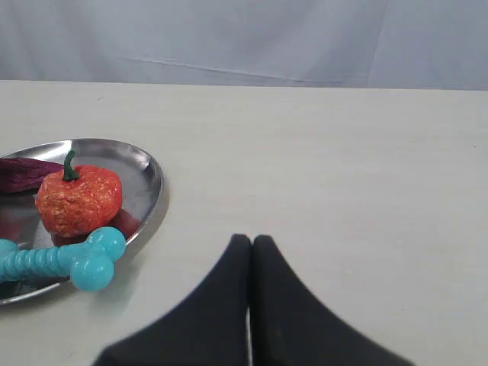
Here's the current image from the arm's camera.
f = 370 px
Q: Relative to my gripper, is the bone on the left or the right? Tell me briefly.
A: Left, that's it.
Q: State the lateral offset of the plate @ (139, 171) with respect to the gripper tips. Use cm. Tell me briefly.
A: 12.4 centimeters left, approximately.
Q: side-to-side offset of the green stem from fingertips
Use cm. Tell me briefly.
A: Estimate: 16.8 centimeters left.
Q: How far is the bone beyond where the jaws currently end, along the gripper axis? Use cm. Tell me briefly.
A: It's 15.1 centimeters.
Q: how far is the green stem in front of gripper along the direction its pointing
Use cm. Tell me briefly.
A: Looks like 24.6 centimeters.
Q: 17 centimeters forward along the gripper axis — would that still leave it short of the plate? Yes or no?
A: yes
